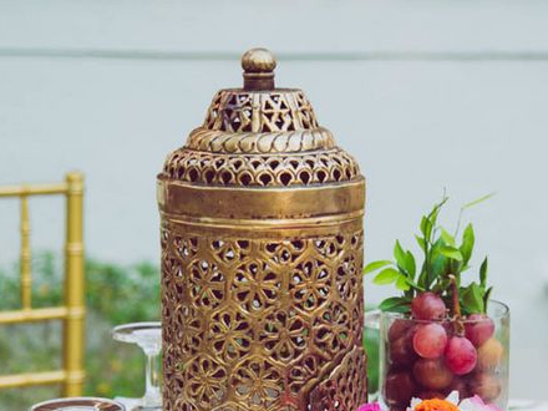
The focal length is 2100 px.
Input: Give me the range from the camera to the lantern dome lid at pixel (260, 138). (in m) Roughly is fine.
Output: 1.6 m
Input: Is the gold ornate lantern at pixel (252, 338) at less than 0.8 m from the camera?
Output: no
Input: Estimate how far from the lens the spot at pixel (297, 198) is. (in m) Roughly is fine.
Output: 1.5 m
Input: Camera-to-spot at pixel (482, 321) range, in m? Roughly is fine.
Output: 1.7 m
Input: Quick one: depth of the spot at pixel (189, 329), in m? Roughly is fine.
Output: 1.6 m
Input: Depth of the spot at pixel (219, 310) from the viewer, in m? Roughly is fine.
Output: 1.6 m
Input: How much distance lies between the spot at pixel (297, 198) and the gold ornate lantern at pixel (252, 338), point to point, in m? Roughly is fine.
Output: 0.1 m
